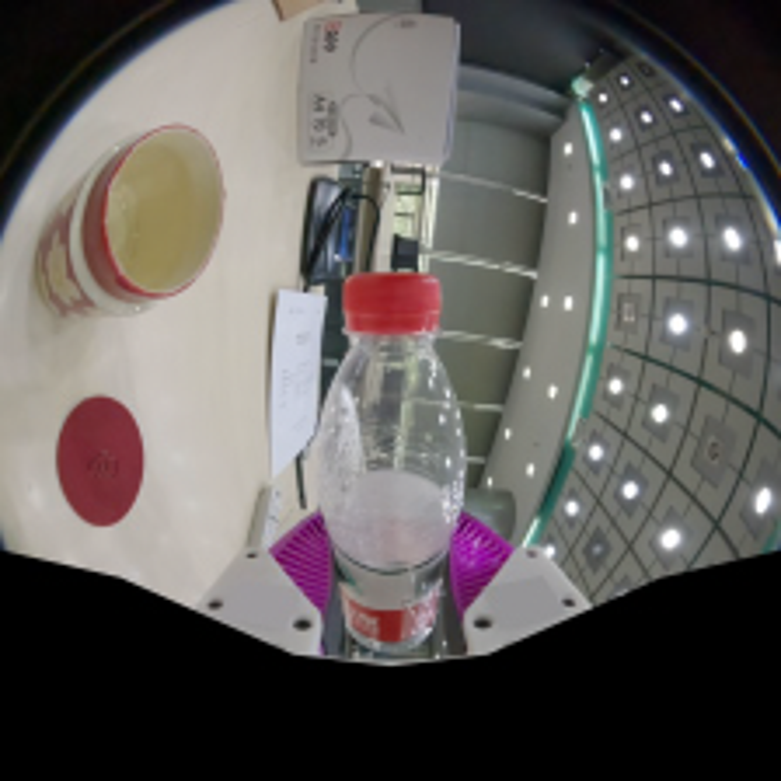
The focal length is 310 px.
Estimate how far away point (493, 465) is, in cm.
582.5
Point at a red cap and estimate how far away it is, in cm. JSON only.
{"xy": [402, 301], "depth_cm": 8.5}
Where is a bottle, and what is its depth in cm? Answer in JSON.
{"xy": [392, 444], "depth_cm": 8.5}
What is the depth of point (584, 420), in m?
2.891
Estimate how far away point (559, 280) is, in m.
3.662
